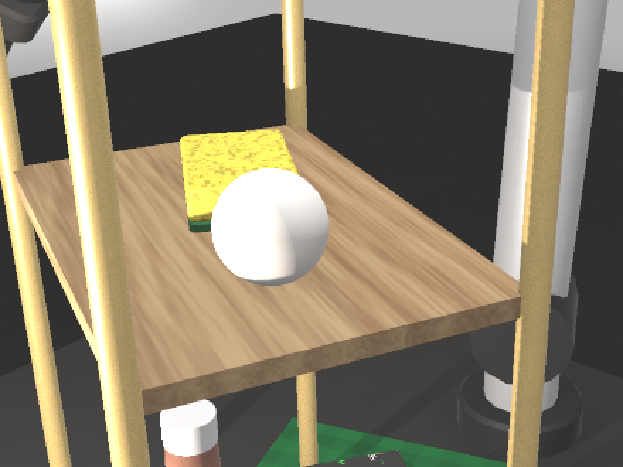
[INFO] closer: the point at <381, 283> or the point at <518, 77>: the point at <381, 283>
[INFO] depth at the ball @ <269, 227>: 0.458 m
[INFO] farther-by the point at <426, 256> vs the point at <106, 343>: 0.128 m
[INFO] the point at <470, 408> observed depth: 0.903 m
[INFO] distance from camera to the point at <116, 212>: 0.372 m
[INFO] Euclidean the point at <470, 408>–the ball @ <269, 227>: 0.500 m
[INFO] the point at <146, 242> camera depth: 0.544 m
